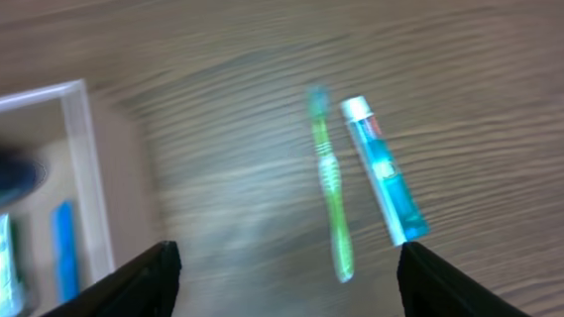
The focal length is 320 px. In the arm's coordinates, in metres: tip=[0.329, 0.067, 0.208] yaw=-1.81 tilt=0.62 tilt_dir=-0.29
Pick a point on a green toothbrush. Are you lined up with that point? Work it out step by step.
Green toothbrush: at (318, 94)
Where the gripper would land if it went straight down: (275, 221)
Gap right in the image ≈ 0.042 m
Gap up in the image ≈ 0.130 m
Image right, in the arm's axes = (cos(yaw), sin(yaw)) = (cos(-1.81), sin(-1.81)) = (-0.237, -0.972)
Image up, in the arm's axes = (-sin(yaw), cos(yaw)) = (0.972, -0.237)
Move = gap right * image right + gap up * image up = 0.042 * (-0.237, -0.972) + 0.130 * (0.972, -0.237) = (0.116, -0.072) m
Target = tip + move = (0.329, 0.067) + (0.116, -0.072) = (0.445, -0.005) m
Distance to move = sqrt(0.116^2 + (-0.072)^2) = 0.137 m
Lined up (within 0.02 m)? 0.137 >= 0.02, so no
